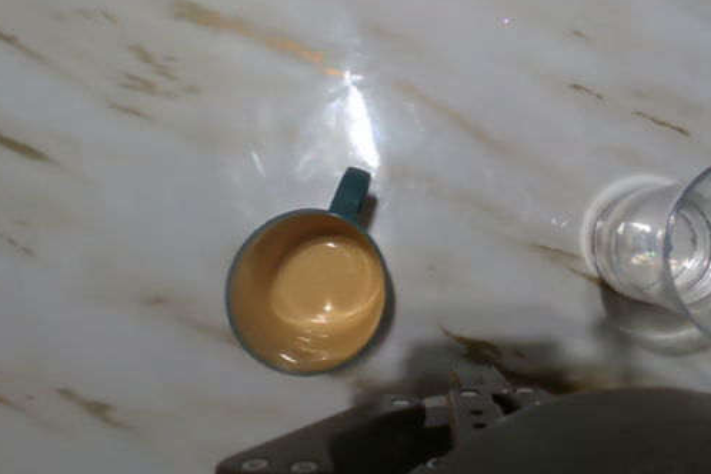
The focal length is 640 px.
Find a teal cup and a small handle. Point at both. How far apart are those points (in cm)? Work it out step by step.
Teal cup: pixel (310, 293), depth ≈ 42.3 cm
Small handle: pixel (351, 192), depth ≈ 33.6 cm
Gap in the image plane ≈ 6.8 cm
Depth gap = 42.3 − 33.6 = 8.7 cm
Straight-line distance = √(gap in the image plane² + depth gap²) = √(6.8² + 8.7²) = 11.0 cm
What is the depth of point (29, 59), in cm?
42.7
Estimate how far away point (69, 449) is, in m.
0.43
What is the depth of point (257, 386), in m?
0.43
